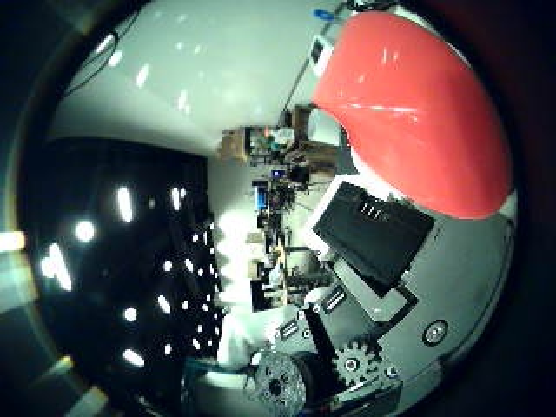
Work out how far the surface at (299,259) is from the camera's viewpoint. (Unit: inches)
Maybe 136.9 in.

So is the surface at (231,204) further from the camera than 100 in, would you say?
yes

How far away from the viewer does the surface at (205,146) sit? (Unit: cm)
356.4 cm or so.

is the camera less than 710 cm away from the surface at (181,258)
yes

